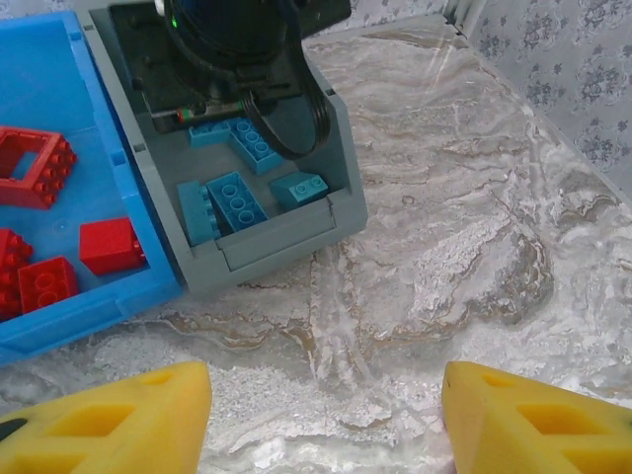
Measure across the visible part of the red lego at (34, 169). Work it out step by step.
True span ≈ 6.9 cm
Edges: (30, 206), (39, 132)
Span in pixels = √((39 - 30)² + (206 - 132)²) = 75 px
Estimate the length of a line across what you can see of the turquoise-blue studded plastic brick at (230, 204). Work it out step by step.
True span ≈ 3.2 cm
Edges: (220, 212), (251, 192)
Span in pixels = √((251 - 220)² + (212 - 192)²) = 37 px
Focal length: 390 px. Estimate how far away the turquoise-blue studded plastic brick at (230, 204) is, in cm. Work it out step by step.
Depth = focal length × true span / span in pixels = 390 × 3.2 / 37 = 33.7 cm
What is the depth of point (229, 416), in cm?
28.0
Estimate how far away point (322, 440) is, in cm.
27.8
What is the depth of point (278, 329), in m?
0.316
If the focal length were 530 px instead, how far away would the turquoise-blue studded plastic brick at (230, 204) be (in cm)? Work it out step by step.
Depth = focal length × true span / span in pixels = 530 × 3.2 / 37 = 45.8 cm
